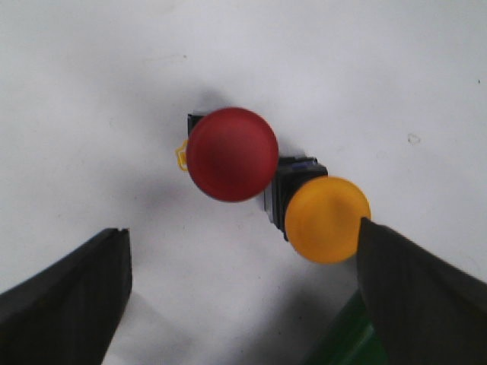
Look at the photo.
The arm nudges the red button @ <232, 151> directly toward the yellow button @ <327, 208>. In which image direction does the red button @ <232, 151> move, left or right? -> right
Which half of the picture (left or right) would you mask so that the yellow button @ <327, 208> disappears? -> right
